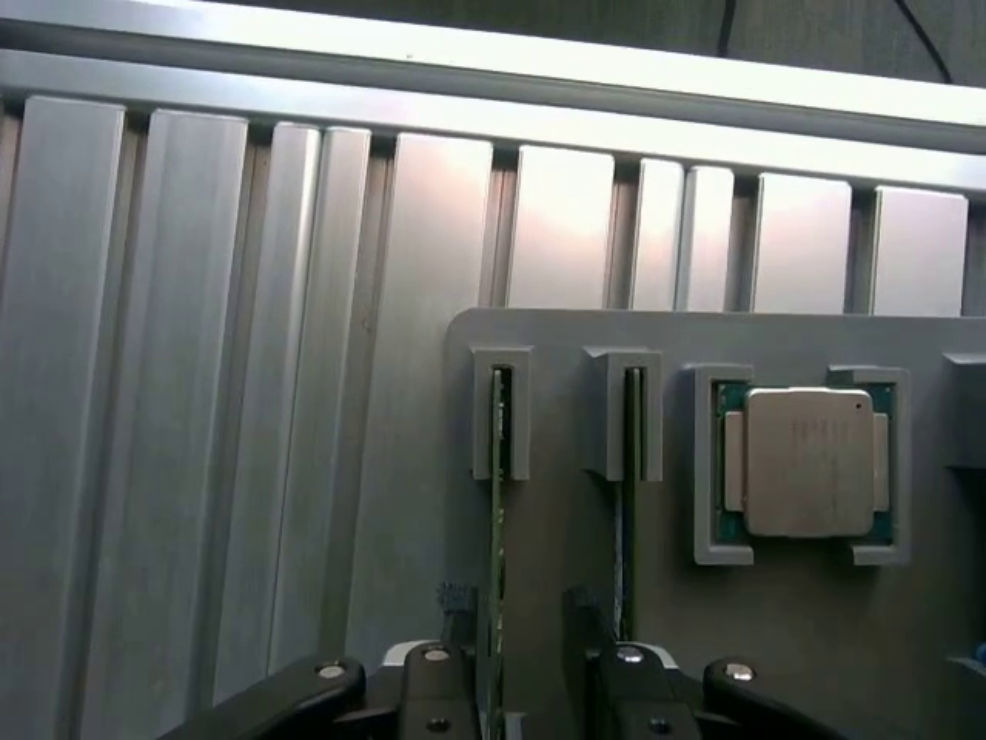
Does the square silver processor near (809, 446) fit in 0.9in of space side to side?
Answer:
No
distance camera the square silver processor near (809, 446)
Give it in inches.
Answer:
About 7in
